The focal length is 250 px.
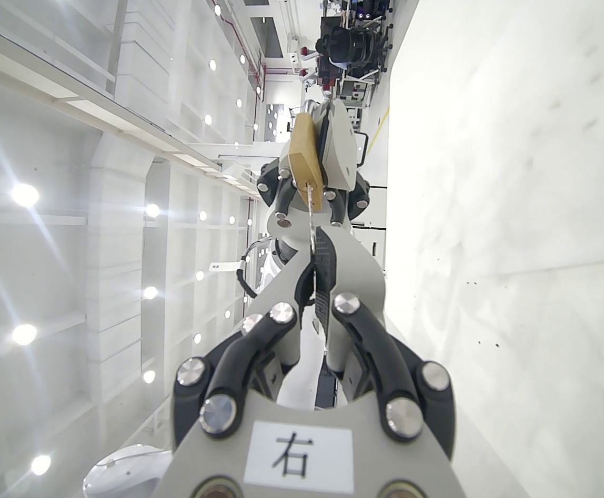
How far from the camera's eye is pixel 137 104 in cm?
339.8

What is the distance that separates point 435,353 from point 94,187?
13.364 ft

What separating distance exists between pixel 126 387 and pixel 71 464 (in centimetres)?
102.9

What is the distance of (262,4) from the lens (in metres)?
5.055

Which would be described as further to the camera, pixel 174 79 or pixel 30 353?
pixel 174 79

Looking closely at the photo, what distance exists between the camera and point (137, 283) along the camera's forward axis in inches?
144.17

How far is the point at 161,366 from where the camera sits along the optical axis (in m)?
4.108

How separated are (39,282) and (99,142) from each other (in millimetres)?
1863

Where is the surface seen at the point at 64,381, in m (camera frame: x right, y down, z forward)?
(-2.861, 1.606, 2.818)

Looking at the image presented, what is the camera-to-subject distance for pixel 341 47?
11.133 feet

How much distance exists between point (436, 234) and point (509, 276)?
0.147 m

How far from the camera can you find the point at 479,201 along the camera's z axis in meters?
0.241

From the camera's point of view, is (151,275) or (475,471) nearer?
(475,471)

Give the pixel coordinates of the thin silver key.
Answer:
(310, 209)

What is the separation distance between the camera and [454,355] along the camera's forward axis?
0.948 feet

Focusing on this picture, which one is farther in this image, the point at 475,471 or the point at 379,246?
the point at 379,246

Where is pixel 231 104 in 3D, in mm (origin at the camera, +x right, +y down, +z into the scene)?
(-1590, -3274, 5552)

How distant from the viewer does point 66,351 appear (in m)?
2.833
